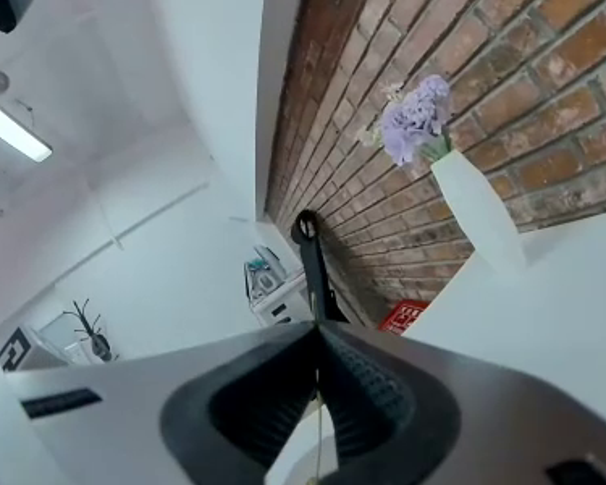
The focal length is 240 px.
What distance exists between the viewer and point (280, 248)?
2.68 meters

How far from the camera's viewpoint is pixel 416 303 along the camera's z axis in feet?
2.85

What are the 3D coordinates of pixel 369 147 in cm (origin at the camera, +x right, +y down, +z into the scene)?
(18.1, -25.6, 61.5)

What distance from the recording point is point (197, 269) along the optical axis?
251.7 centimetres

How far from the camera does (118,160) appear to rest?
253.6 cm

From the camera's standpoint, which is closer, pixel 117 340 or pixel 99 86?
pixel 99 86

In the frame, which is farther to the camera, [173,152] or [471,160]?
[173,152]

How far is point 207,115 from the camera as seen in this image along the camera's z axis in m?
1.57

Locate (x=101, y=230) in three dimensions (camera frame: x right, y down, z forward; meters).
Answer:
(-2.337, -0.065, 2.400)

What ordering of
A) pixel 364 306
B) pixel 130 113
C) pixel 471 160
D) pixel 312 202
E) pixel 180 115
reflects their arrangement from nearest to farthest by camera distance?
pixel 471 160
pixel 312 202
pixel 364 306
pixel 130 113
pixel 180 115

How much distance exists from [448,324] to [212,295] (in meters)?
2.48

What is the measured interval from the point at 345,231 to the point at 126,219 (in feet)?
8.53

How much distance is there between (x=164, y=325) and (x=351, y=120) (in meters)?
2.66

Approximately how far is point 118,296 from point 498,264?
3.11 metres

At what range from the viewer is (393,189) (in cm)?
63.9

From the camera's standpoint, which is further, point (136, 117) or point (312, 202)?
point (136, 117)

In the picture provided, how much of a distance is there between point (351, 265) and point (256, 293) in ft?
3.29

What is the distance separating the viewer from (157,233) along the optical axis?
8.246 feet

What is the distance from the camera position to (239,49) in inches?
22.38

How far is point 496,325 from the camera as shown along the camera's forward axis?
265mm

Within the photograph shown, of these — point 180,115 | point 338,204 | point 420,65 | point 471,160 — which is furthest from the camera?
point 180,115

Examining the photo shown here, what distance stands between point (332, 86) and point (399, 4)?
31.1 centimetres

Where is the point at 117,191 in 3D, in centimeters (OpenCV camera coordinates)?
(-222.5, -53.5, 249.0)
